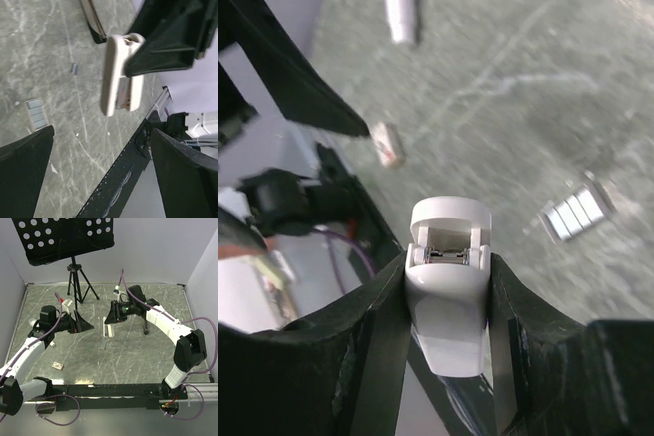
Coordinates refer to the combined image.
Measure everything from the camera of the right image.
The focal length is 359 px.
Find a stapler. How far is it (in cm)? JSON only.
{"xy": [448, 295], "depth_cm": 11.2}
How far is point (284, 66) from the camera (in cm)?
19.9
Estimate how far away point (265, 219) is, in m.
0.448
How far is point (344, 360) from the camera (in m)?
0.065
